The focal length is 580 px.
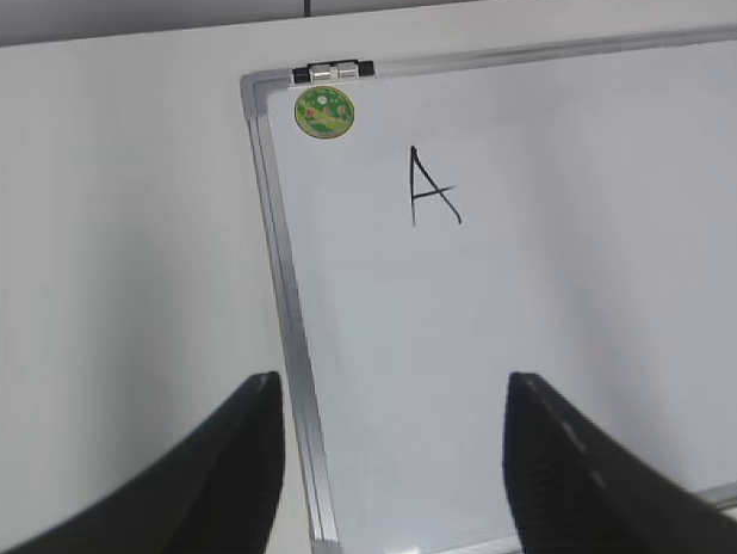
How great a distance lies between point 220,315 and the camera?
0.475 meters

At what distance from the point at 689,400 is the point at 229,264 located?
39.6 centimetres

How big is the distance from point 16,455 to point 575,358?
0.433 m

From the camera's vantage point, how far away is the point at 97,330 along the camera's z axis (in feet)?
1.517

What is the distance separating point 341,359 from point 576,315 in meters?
0.203

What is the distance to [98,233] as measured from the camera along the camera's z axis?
1.584ft

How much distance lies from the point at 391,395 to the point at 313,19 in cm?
35.9

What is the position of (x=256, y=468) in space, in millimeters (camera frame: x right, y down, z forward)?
(-19, 32, 100)

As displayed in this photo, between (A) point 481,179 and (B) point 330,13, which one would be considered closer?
(A) point 481,179

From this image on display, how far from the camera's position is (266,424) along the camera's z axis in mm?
105

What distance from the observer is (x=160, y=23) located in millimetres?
567

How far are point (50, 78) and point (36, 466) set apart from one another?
324mm

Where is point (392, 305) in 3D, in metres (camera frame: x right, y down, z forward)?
(0.020, 0.023, 0.486)

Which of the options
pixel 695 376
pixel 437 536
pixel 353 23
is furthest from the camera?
pixel 353 23

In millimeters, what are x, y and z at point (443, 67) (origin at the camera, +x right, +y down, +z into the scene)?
(70, -198, 550)

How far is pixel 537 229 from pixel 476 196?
6.1cm

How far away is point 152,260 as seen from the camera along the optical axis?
481 mm

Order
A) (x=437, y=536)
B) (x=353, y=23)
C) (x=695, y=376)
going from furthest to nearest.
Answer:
(x=353, y=23) → (x=695, y=376) → (x=437, y=536)

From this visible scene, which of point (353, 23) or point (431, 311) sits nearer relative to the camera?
point (431, 311)

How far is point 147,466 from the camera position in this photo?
440 mm

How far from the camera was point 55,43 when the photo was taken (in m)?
0.526

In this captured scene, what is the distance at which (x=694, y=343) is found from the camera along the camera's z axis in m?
0.503

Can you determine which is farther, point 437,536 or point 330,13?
point 330,13
